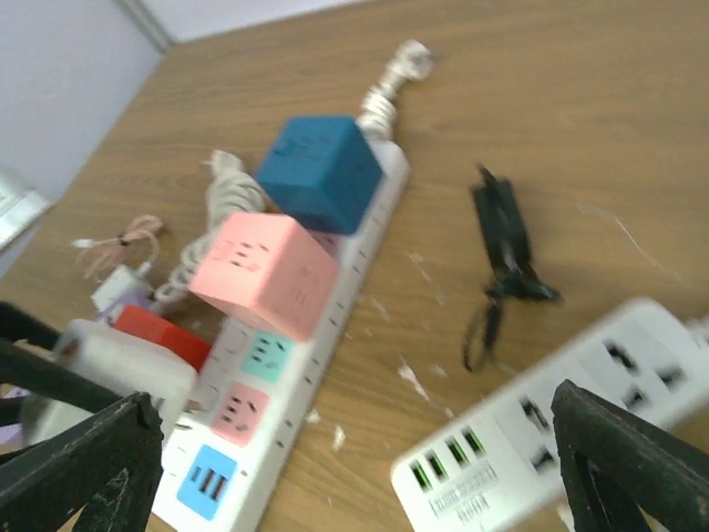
Operator: If the arm was aimed at the white USB power strip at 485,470 but stopped at the blue cube at 321,171, on which side of its target did it miss, right or left? Format: JSON
Robot: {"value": "left"}
Operator: Is it untrue that the white USB power strip is not left of the blue cube at 321,171? Format: JSON
Robot: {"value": "no"}
Operator: Which is nearer to bumping into the top border of the picture: the blue cube at 321,171 or the white USB power strip? Format: JSON
Robot: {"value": "the blue cube"}
